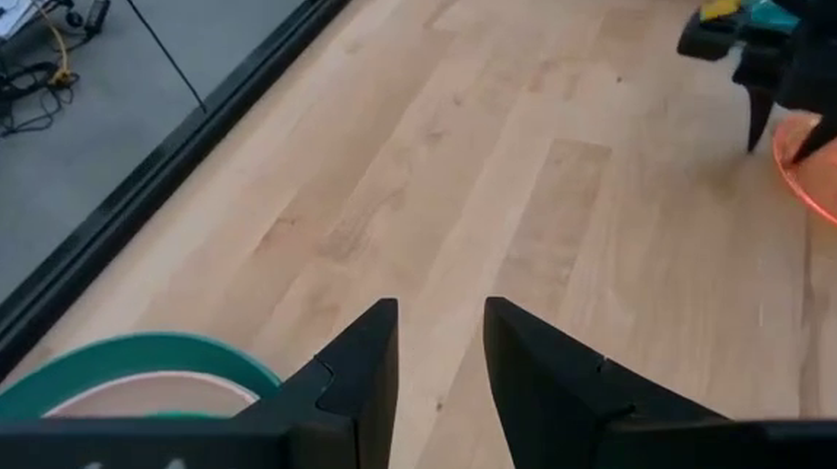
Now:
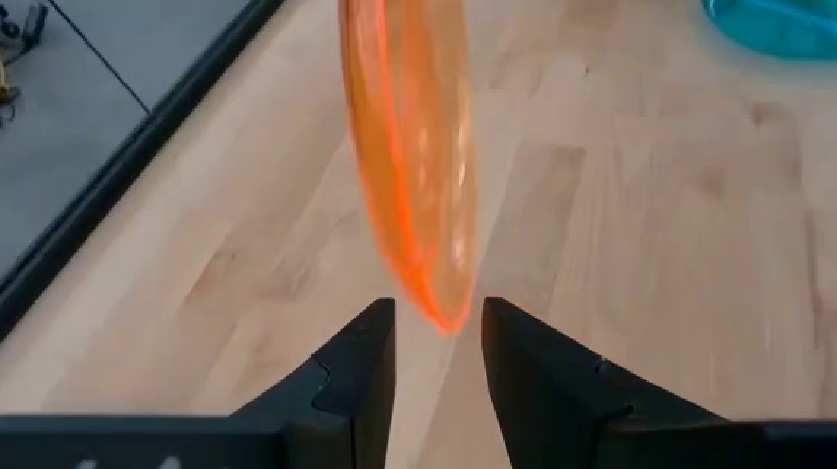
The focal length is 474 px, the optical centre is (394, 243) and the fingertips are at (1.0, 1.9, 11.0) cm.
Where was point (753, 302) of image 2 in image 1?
[751, 288]
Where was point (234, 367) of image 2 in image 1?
[291, 312]
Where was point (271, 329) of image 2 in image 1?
[327, 283]
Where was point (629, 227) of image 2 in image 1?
[644, 219]
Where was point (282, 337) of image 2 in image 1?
[335, 289]
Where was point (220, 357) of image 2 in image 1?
[281, 302]
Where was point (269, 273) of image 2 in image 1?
[326, 235]
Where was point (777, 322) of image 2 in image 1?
[771, 306]
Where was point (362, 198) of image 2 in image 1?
[409, 178]
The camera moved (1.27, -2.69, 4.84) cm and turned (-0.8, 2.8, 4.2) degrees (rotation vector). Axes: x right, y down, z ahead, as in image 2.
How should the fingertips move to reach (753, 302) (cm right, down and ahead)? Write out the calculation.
Match in image 1: (751, 288)
Lens distortion: small
Without the rotation = (751, 288) rotated by (0.8, -2.8, -4.2) degrees = (718, 255)
Shift in y = 255 - 302 = -47 px
Pixels from centre = 255 - 243 = 12 px
Depth = (focal length × move down - pixels from centre × move ahead) / shift = (474 × (-2.69) - 12 × 4.84) / (-47) = (-1275.06 - 58.08) / (-47) = -1333.14 / (-47) = 28.4 cm
Right of the camera ≈ 21.8 cm
Down from the camera ≈ 3.6 cm
Offset = (right, down, depth) - fingertips = (21.8, 3.6, 28.4) - (1.0, 1.9, 11.0) = (20.8, 1.7, 17.4) cm
Between the fingers? no
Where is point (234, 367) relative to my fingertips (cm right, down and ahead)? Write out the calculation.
Match in image 1: (291, 312)
Lens distortion: small
Without the rotation = (291, 312) rotated by (0.8, -2.8, -4.2) degrees = (272, 314)
Shift in y = 314 - 367 = -53 px
Pixels from centre = 314 - 243 = 71 px
Depth = (focal length × move down - pixels from centre × move ahead) / shift = (474 × (-2.69) - 71 × 4.84) / (-53) = (-1275.06 - 343.64) / (-53) = -1618.7 / (-53) = 30.5 cm
Right of the camera = (x - centre x) × depth / focal length = (234 - 394) × 30.5 / 474 = -10.3 cm
Down from the camera = (y - centre y) × depth / focal length = (367 - 243) × 30.5 / 474 = 8.0 cm
Offset = (right, down, depth) - fingertips = (-10.3, 8.0, 30.5) - (1.0, 1.9, 11.0) = (-11.3, 6.1, 19.5) cm
Between the fingers? no
